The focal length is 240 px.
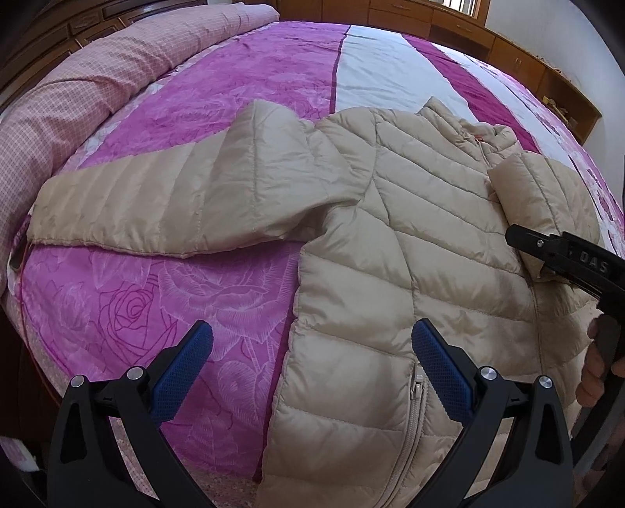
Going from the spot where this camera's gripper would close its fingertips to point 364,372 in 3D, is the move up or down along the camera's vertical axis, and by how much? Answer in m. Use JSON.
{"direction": "down", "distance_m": 0.032}

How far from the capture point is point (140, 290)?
6.25 inches

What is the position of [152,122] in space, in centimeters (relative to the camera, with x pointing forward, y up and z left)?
(29.8, 22.6, 26.6)

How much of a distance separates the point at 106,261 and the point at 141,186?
8.7 cm

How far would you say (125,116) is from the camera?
0.331 meters

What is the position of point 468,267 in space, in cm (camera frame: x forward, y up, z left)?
(16.1, -0.9, -12.5)

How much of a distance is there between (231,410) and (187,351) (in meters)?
0.071

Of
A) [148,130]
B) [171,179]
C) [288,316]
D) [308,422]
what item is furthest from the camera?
[148,130]

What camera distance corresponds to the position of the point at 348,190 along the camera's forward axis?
0.584 ft

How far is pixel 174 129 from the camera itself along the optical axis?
27.9 centimetres

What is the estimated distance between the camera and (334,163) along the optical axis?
191 mm

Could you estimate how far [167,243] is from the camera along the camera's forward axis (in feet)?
0.557

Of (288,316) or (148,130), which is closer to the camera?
(288,316)

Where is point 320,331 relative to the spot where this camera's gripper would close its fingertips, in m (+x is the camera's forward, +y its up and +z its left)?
(0.003, -0.008, -0.006)

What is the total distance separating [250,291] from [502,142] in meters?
0.386

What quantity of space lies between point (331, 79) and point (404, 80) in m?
0.160

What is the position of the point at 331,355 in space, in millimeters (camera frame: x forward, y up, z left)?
(127, -55, -12)

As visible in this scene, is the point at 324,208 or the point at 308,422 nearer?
the point at 308,422

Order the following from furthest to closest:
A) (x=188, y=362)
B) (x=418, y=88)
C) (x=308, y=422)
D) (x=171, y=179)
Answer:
(x=418, y=88) > (x=171, y=179) > (x=308, y=422) > (x=188, y=362)

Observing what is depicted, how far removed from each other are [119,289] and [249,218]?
13.4 centimetres

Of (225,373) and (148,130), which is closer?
(225,373)

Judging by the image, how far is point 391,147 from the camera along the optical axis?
22.5cm

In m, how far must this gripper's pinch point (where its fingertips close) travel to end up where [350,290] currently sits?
0.032

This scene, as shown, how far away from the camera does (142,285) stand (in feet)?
0.529

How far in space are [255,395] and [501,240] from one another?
248 mm

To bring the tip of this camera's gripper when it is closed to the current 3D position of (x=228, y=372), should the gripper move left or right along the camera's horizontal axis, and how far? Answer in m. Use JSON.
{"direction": "left", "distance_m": 0.050}

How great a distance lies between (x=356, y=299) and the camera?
0.469ft
